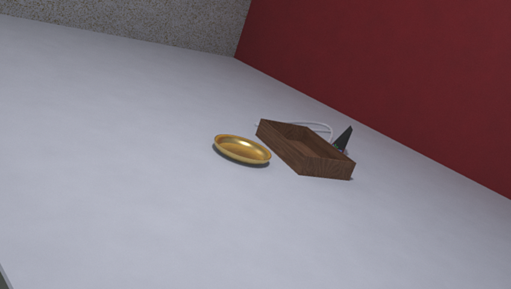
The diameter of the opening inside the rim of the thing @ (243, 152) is 10 centimetres.
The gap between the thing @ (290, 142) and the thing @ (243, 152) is 4 centimetres.
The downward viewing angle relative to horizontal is 17°.
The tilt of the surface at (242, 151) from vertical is 90°.
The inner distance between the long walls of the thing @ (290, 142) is 11 centimetres.
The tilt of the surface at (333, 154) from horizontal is 90°.
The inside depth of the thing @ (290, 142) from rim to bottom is 4 centimetres.
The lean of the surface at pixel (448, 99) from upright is 0°.
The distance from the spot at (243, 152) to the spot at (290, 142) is 19 centimetres.
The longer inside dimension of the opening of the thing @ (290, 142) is 17 centimetres.
